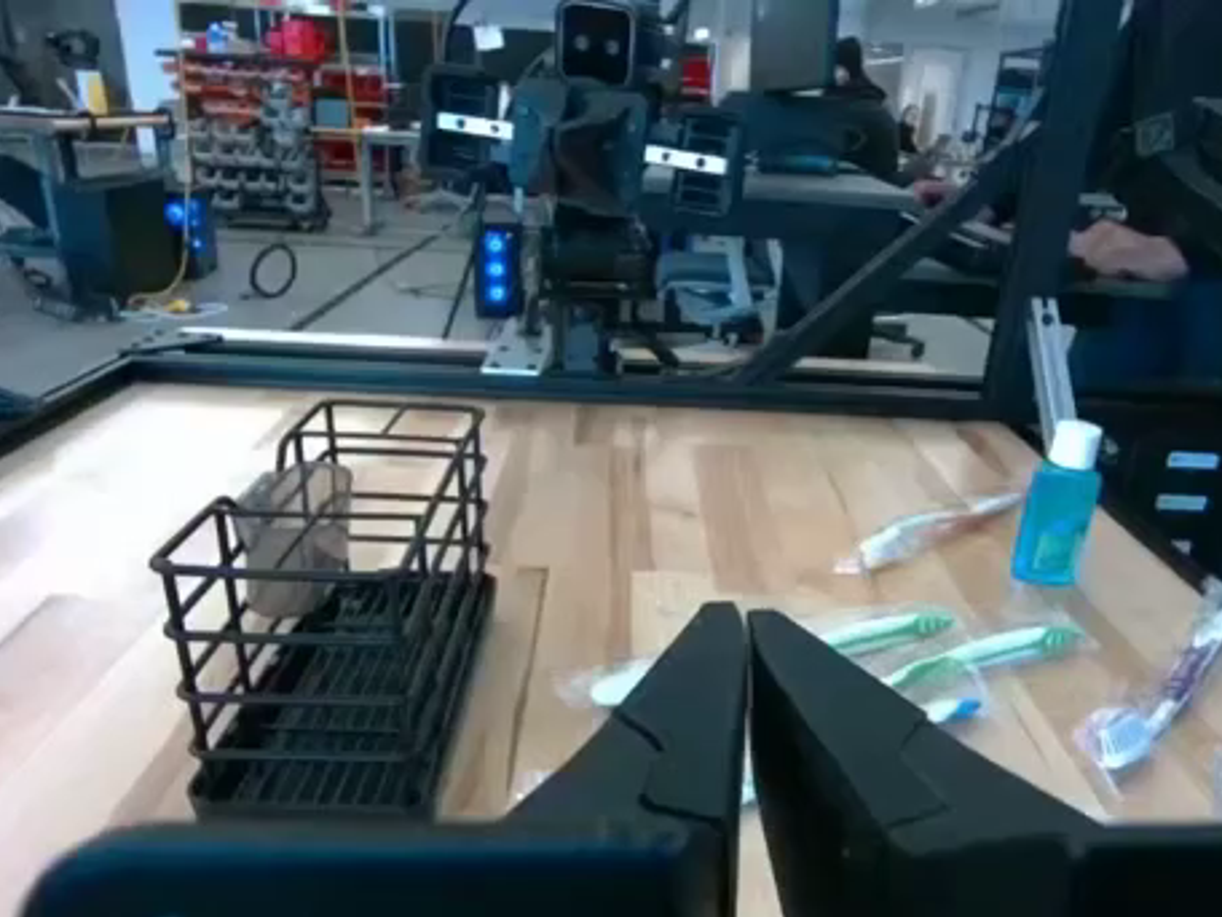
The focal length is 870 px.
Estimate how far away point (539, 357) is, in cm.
74.3
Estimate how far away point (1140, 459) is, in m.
0.802
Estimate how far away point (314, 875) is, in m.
0.035
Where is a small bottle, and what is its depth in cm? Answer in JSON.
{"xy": [1065, 481], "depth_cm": 49.3}
